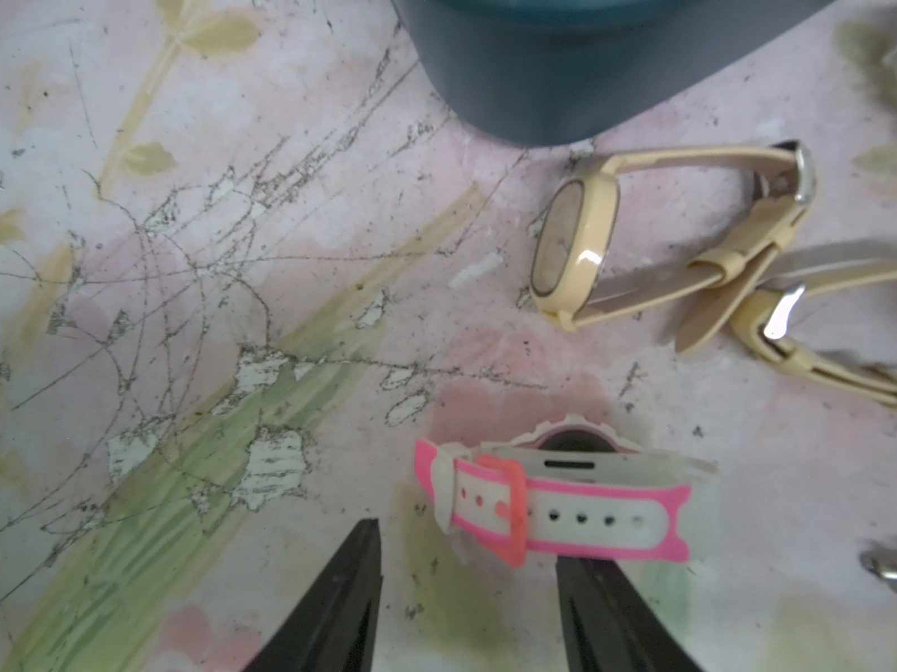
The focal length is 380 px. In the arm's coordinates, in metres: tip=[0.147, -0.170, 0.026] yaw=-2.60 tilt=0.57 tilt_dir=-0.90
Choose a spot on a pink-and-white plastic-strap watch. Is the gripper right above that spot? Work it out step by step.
Pink-and-white plastic-strap watch: at (558, 502)
Going straight down, the gripper lands at: (475, 510)
Error right in the image ≈ 0.020 m
Error up in the image ≈ 0.016 m
Image right, in the arm's axes = (cos(yaw), sin(yaw)) = (cos(-2.60), sin(-2.60)) = (-0.857, -0.516)
Image up, in the arm's axes = (-sin(yaw), cos(yaw)) = (0.516, -0.857)
Move = error right × image right + error up × image up = 0.020 × (-0.857, -0.516) + 0.016 × (0.516, -0.857) = (-0.009, -0.024) m
Target = tip + move = (0.147, -0.170) + (-0.009, -0.024) = (0.138, -0.194) m
Distance to move = √((-0.009)² + (-0.024)²) = 0.026 m
Lined up (within 0.02 m)? 0.026 ≥ 0.02, so no
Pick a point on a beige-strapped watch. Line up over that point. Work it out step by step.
Beige-strapped watch: at (722, 274)
Going straight down, the gripper lands at: (475, 510)
Error right in the image ≈ 0.066 m
Error up in the image ≈ 0.063 m
Image right, in the arm's axes = (cos(yaw), sin(yaw)) = (cos(-2.60), sin(-2.60)) = (-0.857, -0.516)
Image up, in the arm's axes = (-sin(yaw), cos(yaw)) = (0.516, -0.857)
Move = error right × image right + error up × image up = 0.066 × (-0.857, -0.516) + 0.063 × (0.516, -0.857) = (-0.024, -0.088) m
Target = tip + move = (0.147, -0.170) + (-0.024, -0.088) = (0.123, -0.258) m
Distance to move = √((-0.024)² + (-0.088)²) = 0.091 m
Lined up before moving (within 0.02 m)? 0.091 ≥ 0.02, so no
